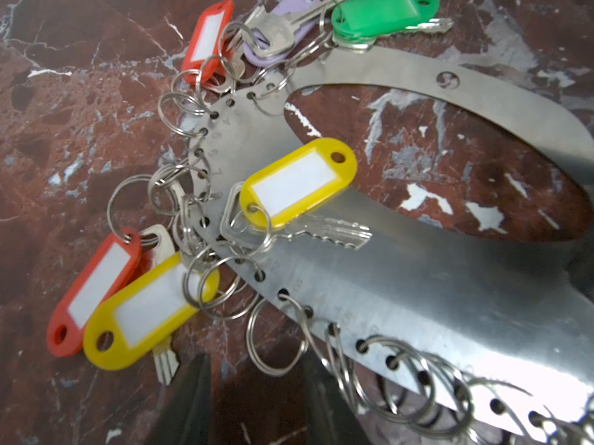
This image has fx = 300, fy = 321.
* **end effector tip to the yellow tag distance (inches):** 2.4
